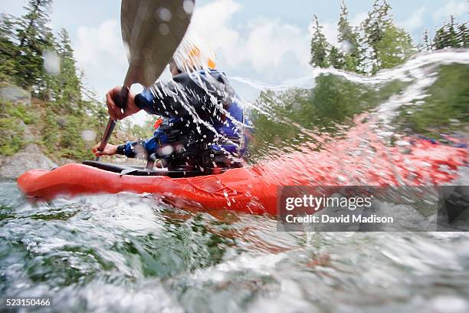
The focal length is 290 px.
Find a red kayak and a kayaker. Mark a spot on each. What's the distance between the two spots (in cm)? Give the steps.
Red kayak: at (266, 173), depth ≈ 138.3 cm
Kayaker: at (188, 116), depth ≈ 167.5 cm
Gap across the image ≈ 52.5 cm
Depth gap = 167.5 − 138.3 = 29.2 cm
Total distance = √(gap across the image² + depth gap²) = √(52.5² + 29.2²) = 60.1 cm
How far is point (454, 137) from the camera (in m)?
0.92
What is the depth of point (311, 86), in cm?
120.2
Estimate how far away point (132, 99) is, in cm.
151.3
